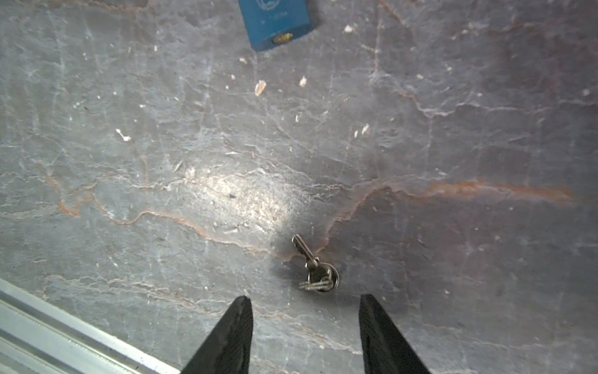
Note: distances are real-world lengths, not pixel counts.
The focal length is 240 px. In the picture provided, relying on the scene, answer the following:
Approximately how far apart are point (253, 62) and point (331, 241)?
3.24 inches

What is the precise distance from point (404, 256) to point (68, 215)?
181mm

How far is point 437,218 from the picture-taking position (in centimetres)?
10.0

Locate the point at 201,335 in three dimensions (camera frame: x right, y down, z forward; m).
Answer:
(-0.055, 0.078, 0.139)

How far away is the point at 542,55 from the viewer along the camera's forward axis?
0.266ft

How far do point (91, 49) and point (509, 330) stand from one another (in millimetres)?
228

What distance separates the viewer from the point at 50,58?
12.0 centimetres

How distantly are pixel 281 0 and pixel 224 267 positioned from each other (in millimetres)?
115

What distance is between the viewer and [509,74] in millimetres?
84

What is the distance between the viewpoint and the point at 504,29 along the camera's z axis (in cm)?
8.2

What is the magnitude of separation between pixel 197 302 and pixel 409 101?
0.141m

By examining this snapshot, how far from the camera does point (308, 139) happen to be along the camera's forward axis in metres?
0.104

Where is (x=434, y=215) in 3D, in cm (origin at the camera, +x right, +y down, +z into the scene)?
(5.8, 1.1, 10.0)

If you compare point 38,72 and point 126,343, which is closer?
point 38,72

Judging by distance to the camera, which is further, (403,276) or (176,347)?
(176,347)

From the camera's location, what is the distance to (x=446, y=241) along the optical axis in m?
0.102

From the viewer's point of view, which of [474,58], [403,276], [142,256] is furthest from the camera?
[142,256]

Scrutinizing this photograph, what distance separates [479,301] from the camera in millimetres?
105

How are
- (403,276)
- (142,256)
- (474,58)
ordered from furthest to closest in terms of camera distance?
(142,256) > (403,276) > (474,58)

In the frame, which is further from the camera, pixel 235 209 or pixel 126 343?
pixel 126 343

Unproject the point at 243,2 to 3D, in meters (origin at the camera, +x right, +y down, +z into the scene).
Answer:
(-0.021, -0.065, 0.088)

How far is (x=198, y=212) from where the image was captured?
0.402 ft

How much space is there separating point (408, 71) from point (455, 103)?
0.071 feet
